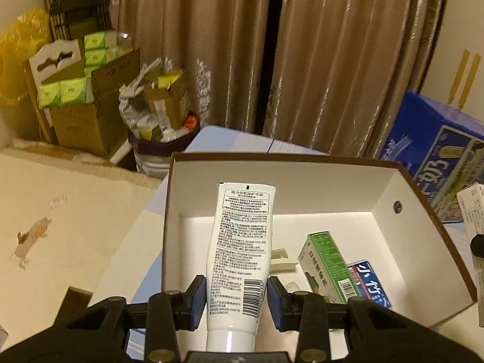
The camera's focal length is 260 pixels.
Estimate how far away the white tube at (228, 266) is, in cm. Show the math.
Real size ≈ 3.9 cm
Edges: (206, 265), (269, 270)
Size in pixels = √((269 − 206)² + (270 − 265)²) = 63 px
Distance from the camera = focal length × real size ÷ size in pixels = 260 × 3.9 ÷ 63 = 16.1 cm
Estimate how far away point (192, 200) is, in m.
0.357
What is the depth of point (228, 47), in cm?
117.0
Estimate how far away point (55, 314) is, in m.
0.491
